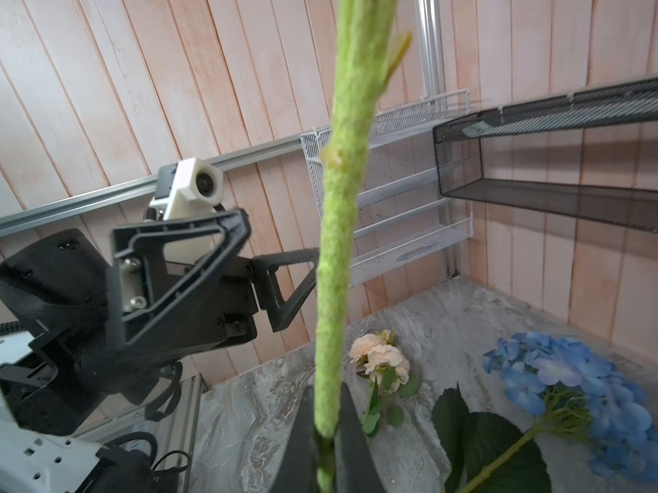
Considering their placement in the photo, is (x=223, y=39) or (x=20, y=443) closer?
(x=20, y=443)

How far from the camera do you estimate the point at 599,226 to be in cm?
46.7

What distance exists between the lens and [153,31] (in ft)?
1.59

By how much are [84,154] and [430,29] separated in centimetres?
75.5

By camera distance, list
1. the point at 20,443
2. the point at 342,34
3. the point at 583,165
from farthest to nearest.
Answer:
the point at 583,165 → the point at 20,443 → the point at 342,34

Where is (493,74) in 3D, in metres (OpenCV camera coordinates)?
(0.324, -0.320, 0.547)

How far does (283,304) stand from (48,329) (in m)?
0.17

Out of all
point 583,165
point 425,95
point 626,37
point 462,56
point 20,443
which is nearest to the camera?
point 20,443

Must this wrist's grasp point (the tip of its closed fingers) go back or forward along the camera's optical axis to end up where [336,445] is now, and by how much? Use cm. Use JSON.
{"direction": "back", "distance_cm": 2.6}

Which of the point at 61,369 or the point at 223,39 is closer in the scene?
the point at 61,369

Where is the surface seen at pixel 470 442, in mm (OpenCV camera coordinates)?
(182, 237, 364)

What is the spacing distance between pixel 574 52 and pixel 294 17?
491 millimetres

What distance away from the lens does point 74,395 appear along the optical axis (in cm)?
20.8

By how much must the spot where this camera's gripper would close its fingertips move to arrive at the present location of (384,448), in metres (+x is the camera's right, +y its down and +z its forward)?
(0.086, 0.232, 0.320)

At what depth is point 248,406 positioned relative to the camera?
0.55 meters

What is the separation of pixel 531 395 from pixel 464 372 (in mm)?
177

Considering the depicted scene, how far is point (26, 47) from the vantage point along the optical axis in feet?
1.43

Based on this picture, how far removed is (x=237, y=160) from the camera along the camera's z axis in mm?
554

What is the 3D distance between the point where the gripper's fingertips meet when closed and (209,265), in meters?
0.08

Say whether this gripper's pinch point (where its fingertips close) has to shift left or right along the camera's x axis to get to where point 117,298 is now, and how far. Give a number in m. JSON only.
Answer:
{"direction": "left", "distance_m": 0.103}

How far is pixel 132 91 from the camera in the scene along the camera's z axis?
497 millimetres

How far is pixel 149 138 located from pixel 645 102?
0.70m

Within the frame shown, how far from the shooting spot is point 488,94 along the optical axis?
0.57 m

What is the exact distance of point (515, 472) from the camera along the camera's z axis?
0.34m

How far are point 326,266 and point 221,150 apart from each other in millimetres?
585

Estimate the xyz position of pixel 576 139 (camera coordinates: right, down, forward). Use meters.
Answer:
(0.406, -0.165, 0.461)

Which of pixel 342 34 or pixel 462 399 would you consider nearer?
pixel 342 34
